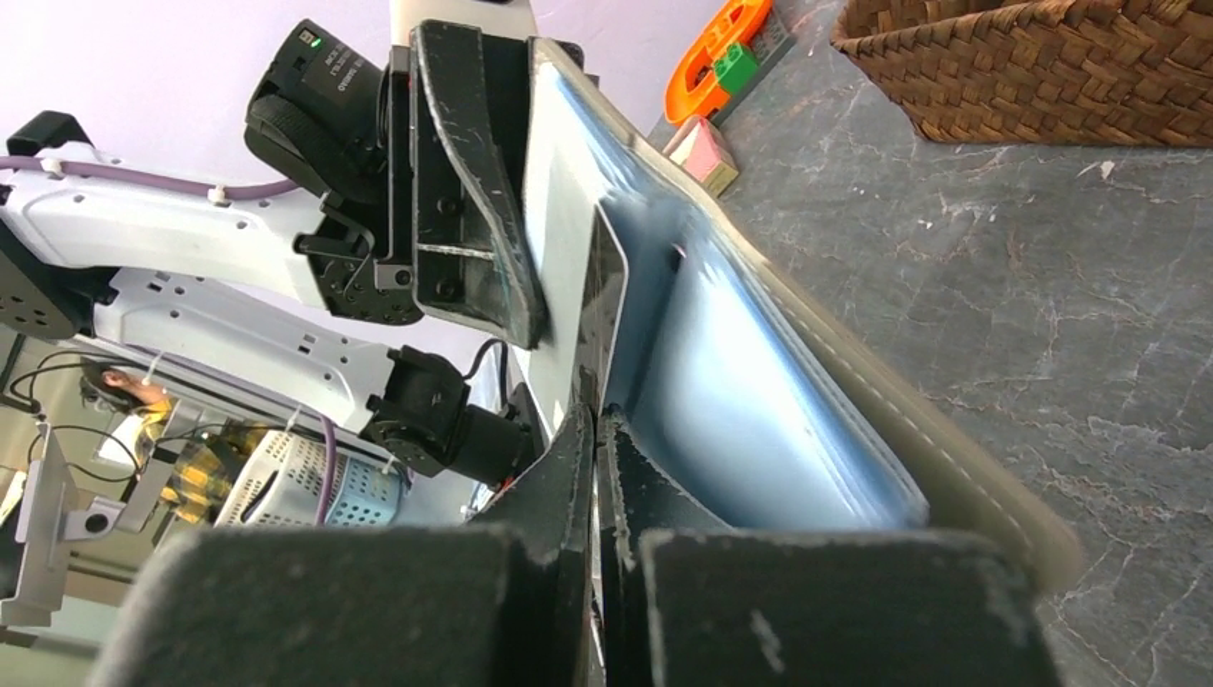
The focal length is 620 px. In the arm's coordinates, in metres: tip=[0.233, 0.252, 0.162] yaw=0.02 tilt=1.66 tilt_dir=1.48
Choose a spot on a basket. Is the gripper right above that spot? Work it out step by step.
Basket: pixel (1054, 70)
Going straight down, the gripper lands at: (952, 596)
Error right in the image ≈ 0.131 m
Error up in the image ≈ 0.128 m
Image right, in the arm's axes = (cos(yaw), sin(yaw)) = (cos(0.02), sin(0.02)) = (1.000, 0.020)
Image up, in the arm's axes = (-sin(yaw), cos(yaw)) = (-0.020, 1.000)
Move = error right × image right + error up × image up = 0.131 × (1.000, 0.020) + 0.128 × (-0.020, 1.000) = (0.128, 0.131) m
New position = tip + move = (0.233, 0.252) + (0.128, 0.131) = (0.361, 0.383) m
Length of the move = √(0.128² + 0.131²) = 0.183 m
Lined up (within 0.02 m)? 0.183 ≥ 0.02, so no
